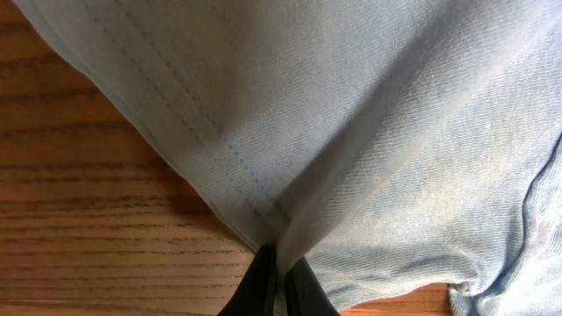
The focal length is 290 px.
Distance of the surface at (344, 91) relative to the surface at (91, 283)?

Around 105 mm.

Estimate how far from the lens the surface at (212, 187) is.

Around 85 mm.

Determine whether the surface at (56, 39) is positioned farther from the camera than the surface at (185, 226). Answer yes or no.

No.

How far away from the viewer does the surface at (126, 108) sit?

Around 74 mm.

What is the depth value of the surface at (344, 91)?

Around 80 mm.

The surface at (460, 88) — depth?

Around 80 mm.

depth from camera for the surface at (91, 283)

Around 97 mm.

